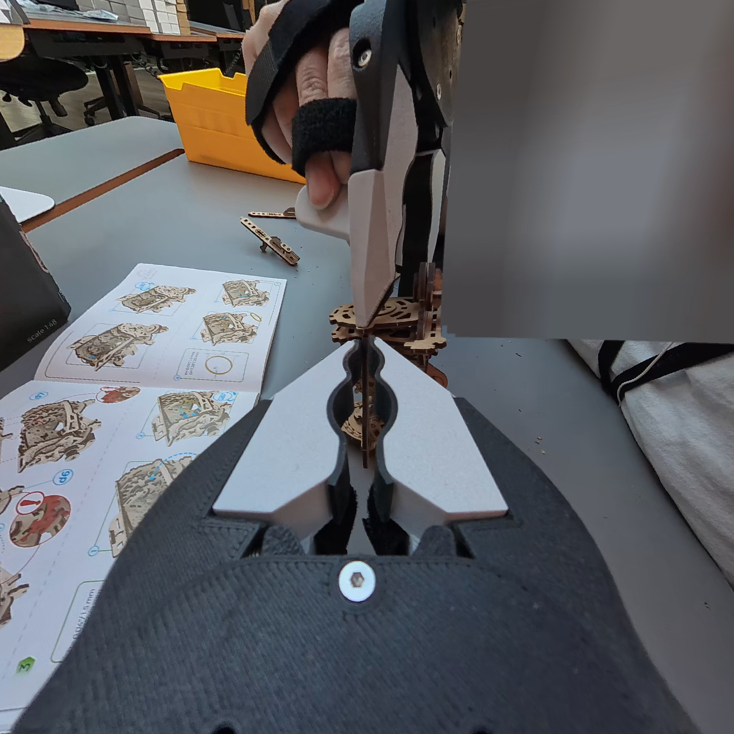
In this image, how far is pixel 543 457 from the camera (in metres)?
0.225

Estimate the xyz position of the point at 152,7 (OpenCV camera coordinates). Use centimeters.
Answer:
(-149.1, -249.7, 213.8)

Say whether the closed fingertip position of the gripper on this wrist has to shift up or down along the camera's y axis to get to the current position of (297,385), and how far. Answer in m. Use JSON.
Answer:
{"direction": "down", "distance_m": 0.021}

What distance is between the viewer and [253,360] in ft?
0.759

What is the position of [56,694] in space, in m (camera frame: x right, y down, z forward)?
(-0.043, 0.045, 0.042)

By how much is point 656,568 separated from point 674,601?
1.6cm

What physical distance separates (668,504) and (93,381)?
0.401 meters

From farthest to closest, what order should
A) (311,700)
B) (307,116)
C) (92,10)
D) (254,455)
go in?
(92,10)
(307,116)
(254,455)
(311,700)

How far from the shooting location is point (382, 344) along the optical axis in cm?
12.5

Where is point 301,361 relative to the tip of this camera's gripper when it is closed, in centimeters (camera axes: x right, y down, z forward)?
(-5.3, 1.0, 9.8)

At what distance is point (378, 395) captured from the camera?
104 millimetres

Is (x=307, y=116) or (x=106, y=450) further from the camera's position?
(x=106, y=450)

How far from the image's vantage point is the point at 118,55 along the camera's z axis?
2061 mm

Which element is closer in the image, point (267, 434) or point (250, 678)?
point (250, 678)

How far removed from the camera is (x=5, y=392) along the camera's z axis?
0.192 meters

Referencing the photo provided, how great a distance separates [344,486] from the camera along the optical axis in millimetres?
79

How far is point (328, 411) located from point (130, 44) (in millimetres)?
3284

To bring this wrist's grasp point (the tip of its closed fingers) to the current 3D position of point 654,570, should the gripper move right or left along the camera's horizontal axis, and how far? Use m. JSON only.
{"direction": "right", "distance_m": 0.171}

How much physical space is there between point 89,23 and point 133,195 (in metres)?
2.354

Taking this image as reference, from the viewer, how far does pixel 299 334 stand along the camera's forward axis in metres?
0.271

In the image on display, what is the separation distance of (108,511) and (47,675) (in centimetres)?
5.7

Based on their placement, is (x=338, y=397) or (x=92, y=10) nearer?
(x=338, y=397)

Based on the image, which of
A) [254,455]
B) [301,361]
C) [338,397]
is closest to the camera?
[254,455]

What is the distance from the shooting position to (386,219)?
130 mm

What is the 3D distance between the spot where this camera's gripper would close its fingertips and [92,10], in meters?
3.581

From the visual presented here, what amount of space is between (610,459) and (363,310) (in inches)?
8.99

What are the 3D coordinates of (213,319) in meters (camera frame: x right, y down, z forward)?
(-0.129, -0.040, 0.259)
